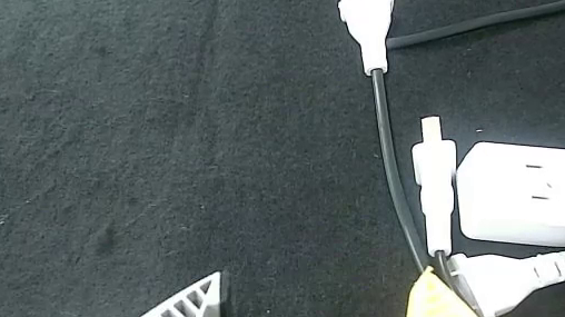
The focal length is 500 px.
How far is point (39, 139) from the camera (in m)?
0.231
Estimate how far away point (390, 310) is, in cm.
17.3
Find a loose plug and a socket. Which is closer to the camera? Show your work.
Loose plug: pixel (368, 15), depth ≈ 23.3 cm
Socket: pixel (535, 197), depth ≈ 16.6 cm
Compare the depths: 16.6 < 23.3
Closer: socket
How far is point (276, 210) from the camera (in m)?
0.198
